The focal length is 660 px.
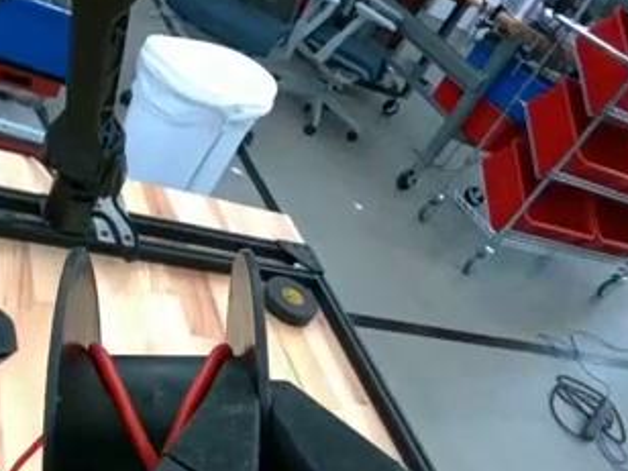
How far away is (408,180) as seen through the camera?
12.654 feet

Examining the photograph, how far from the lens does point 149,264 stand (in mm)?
808

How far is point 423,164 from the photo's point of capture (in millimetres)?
3843

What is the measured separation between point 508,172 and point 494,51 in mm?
748

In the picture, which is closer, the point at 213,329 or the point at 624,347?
the point at 213,329

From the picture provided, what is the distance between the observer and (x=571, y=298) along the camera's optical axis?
3789mm

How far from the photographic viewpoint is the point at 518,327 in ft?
10.433

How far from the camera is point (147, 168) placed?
2008mm

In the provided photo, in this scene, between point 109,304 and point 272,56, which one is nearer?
point 109,304

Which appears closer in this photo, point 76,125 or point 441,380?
point 76,125

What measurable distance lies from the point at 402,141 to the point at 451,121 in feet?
2.854

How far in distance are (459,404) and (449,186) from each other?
1.628 m

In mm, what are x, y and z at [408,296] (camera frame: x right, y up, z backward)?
(384, -264, -2887)

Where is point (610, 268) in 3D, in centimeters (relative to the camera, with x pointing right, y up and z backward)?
(176.3, -21.3, -435.6)

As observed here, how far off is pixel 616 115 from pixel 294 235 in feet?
8.148

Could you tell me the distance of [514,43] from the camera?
3535 mm

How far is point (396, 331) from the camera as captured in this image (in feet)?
8.572

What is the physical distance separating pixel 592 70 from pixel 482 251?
90.6 centimetres

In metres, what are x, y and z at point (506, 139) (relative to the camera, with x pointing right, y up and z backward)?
(0.931, 0.466, -3.547)

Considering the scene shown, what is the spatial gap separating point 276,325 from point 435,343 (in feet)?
6.357

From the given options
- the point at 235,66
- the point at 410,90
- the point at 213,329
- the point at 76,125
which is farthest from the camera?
the point at 410,90

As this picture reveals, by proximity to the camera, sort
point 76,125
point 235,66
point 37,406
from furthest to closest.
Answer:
point 235,66 → point 76,125 → point 37,406

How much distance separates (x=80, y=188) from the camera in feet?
2.342
